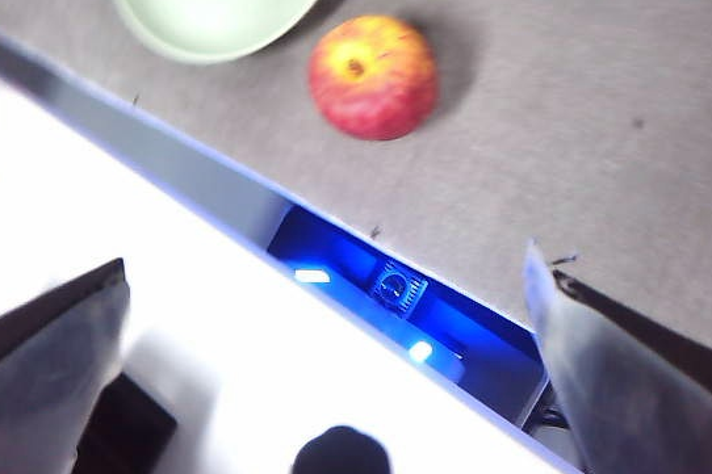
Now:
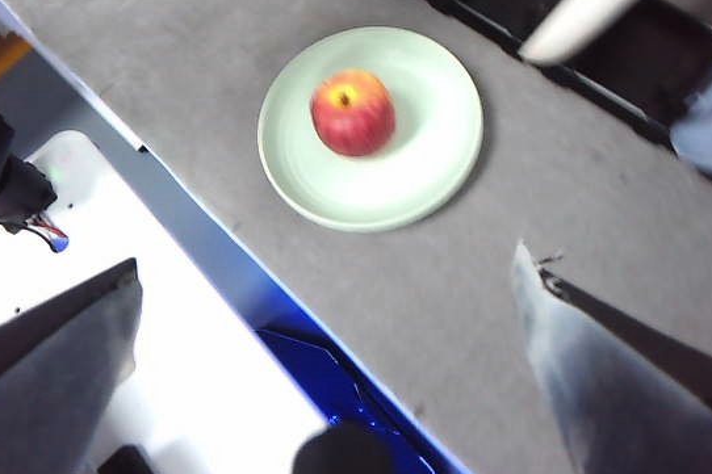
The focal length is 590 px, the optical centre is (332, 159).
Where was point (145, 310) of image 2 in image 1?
[76, 218]
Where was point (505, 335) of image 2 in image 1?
[445, 113]
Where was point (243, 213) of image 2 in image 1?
[137, 82]
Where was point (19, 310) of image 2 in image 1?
out of view
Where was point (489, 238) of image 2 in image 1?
[403, 6]
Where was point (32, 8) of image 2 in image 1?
out of view
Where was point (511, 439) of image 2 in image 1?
[478, 225]
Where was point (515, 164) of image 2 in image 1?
out of view
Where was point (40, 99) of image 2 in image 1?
hidden
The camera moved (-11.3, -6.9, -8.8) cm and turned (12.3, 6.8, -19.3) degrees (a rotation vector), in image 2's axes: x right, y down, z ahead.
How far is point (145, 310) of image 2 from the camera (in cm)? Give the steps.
Match in image 1: (76, 218)
Lens distortion: small
Corrected for the turn = (76, 218) rotated by (-12.3, -6.8, 19.3) degrees = (-49, 245)
Parallax in x = -49 - 145 = -194 px
Pixels from centre = -49 - 332 = -381 px
Depth = (focal length · move right - pixels from centre · move ahead) / parallax = (590 · (-11.3) - (-381) · (-8.8)) / (-194) = (-6667 - 3352.8) / (-194) = -10019.8 / (-194) = 51.6 cm
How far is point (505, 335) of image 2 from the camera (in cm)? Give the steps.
Match in image 1: (445, 113)
Lens distortion: small
Corrected for the turn = (445, 113) rotated by (-12.3, -6.8, 19.3) degrees = (363, 266)
Parallax in x = 363 - 505 = -142 px
Pixels from centre = 363 - 332 = 31 px
Depth = (focal length · move right - pixels from centre · move ahead) / parallax = (590 · (-11.3) - 31 · (-8.8)) / (-142) = (-6667 - (-272.8)) / (-142) = -6394.2 / (-142) = 45.0 cm
